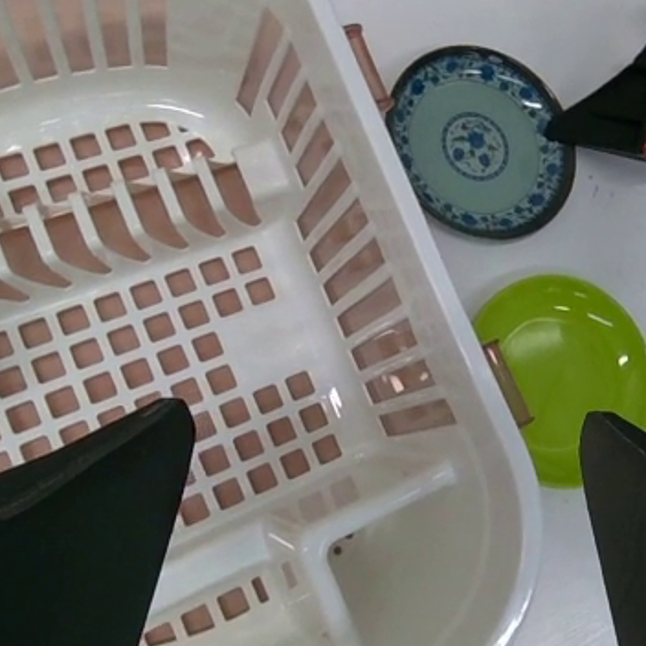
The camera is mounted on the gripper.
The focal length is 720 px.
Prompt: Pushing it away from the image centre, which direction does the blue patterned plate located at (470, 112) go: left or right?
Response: right

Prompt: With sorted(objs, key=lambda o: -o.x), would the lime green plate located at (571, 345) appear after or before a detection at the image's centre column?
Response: before

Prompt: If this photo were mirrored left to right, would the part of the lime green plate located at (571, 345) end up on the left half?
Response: yes

